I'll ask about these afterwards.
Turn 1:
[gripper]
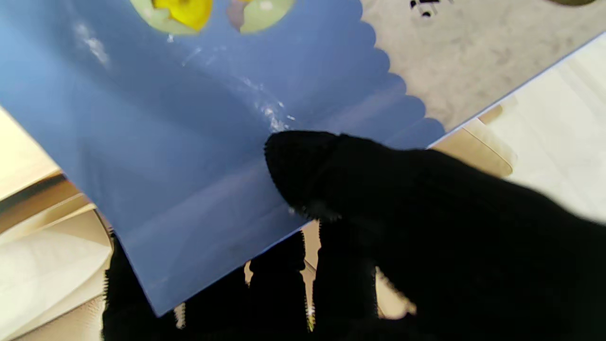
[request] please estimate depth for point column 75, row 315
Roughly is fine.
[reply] Roughly 41 cm from the viewpoint.
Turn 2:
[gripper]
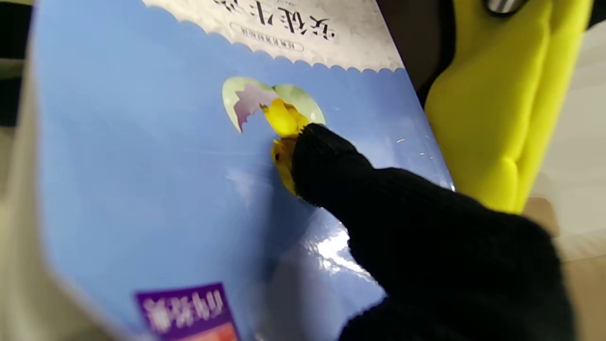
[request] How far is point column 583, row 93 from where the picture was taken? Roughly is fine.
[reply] Looks like 43 cm.
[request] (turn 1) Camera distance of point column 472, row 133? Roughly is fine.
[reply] Looks like 49 cm.
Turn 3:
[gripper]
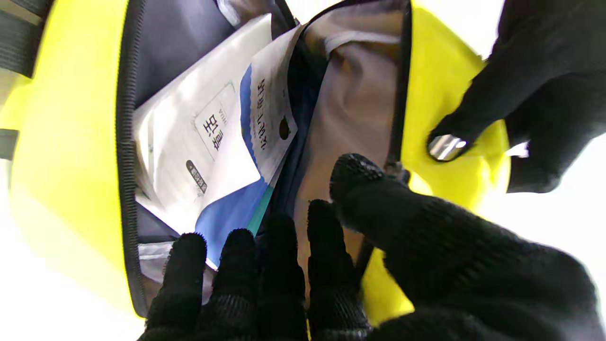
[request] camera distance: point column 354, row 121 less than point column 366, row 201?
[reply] Nope.
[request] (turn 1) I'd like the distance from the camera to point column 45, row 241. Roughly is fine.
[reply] It's 42 cm away.
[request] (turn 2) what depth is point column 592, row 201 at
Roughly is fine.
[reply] I'd estimate 37 cm.
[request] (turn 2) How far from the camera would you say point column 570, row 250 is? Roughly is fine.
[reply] Its depth is about 37 cm.
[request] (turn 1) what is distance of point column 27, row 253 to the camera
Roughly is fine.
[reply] Looks like 42 cm.
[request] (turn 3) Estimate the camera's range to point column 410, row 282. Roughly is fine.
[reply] Approximately 6 cm.
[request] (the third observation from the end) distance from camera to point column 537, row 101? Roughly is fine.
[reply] About 53 cm.
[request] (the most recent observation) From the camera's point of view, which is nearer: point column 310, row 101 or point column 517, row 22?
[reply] The closer one is point column 517, row 22.
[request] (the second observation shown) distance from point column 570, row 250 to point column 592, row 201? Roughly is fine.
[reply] Roughly 8 cm in a straight line.
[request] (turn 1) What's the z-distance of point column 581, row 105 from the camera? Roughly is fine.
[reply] It's roughly 54 cm from the lens.
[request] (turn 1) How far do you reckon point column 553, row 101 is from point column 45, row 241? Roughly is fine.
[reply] It comes to 99 cm.
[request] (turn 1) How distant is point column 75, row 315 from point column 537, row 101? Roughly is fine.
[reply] Just about 94 cm.
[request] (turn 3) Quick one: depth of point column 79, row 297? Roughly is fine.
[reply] The depth is 16 cm.
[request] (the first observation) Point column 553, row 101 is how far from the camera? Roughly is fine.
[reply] Around 53 cm.
